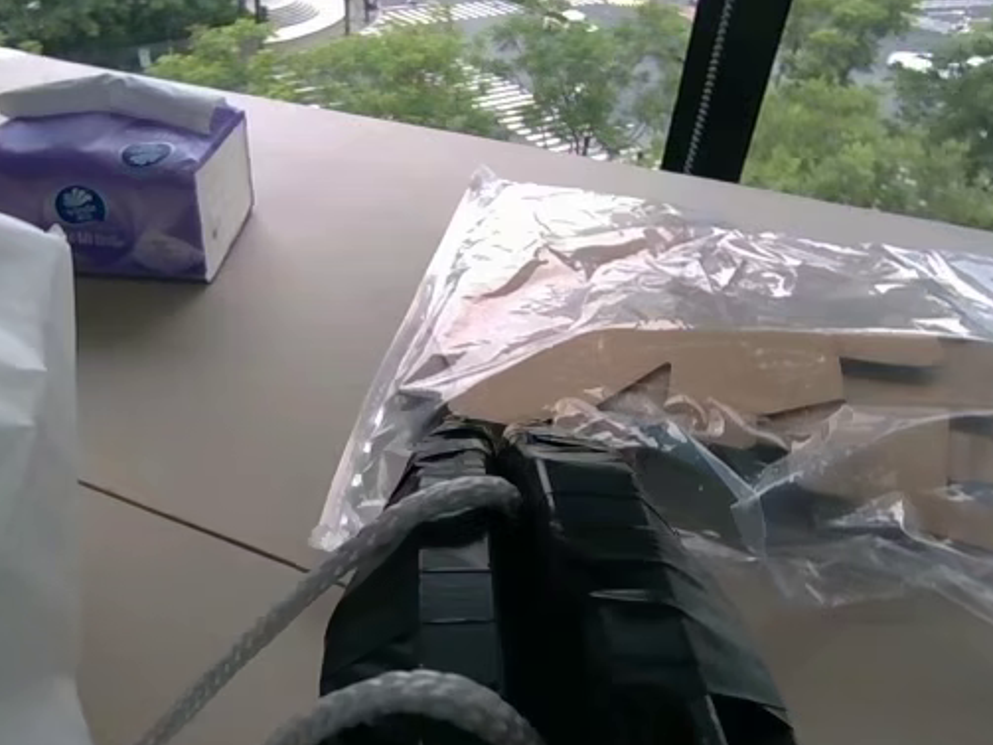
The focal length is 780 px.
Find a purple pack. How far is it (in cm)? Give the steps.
Pixel: (135, 163)
Edges: (98, 272), (110, 73)
Size in the image = sqrt((110 - 98)^2 + (272 - 73)^2) = 199 px
True size: about 9.5 cm
Distance = focal length * true size / size in the image = 780 * 9.5 / 199 = 37.2 cm
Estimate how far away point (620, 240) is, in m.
0.35
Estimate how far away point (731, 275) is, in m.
0.32
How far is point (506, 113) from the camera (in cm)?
103.3
